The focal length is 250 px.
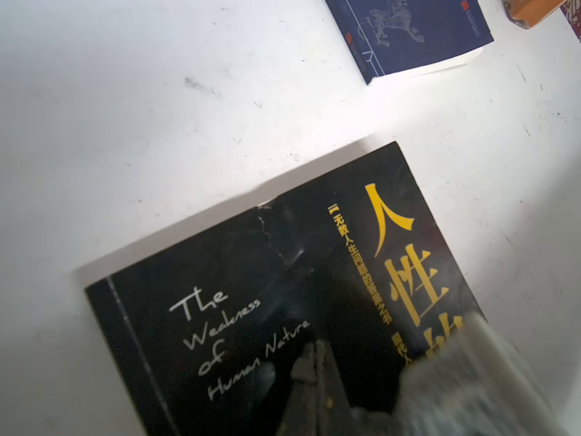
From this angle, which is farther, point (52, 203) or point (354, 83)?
point (354, 83)

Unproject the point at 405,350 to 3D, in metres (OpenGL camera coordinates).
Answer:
(0.053, -0.057, -0.109)

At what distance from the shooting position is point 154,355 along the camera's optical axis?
0.289ft

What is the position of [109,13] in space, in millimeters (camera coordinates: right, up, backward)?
(-81, 87, -119)

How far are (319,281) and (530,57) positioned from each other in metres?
0.370

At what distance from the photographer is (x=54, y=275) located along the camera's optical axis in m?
0.093

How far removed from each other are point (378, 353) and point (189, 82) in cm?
14.7

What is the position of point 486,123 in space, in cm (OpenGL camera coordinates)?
(17.2, 7.8, -19.8)

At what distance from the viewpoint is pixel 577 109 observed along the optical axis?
0.268 meters

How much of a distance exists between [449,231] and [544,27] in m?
0.373

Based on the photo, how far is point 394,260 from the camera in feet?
0.394

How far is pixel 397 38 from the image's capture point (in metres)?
0.169

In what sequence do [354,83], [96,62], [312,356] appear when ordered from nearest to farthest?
[312,356] → [96,62] → [354,83]

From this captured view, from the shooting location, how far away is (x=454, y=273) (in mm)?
127

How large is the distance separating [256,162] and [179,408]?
0.095 metres

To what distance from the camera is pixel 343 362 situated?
0.103 metres

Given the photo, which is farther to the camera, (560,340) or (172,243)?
(560,340)

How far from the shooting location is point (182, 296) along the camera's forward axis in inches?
3.67

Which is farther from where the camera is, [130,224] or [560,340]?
[560,340]

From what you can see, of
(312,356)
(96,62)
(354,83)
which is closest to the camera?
(312,356)

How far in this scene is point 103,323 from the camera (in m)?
0.089

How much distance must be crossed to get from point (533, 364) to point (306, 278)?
0.175 m

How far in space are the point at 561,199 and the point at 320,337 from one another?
0.894 feet
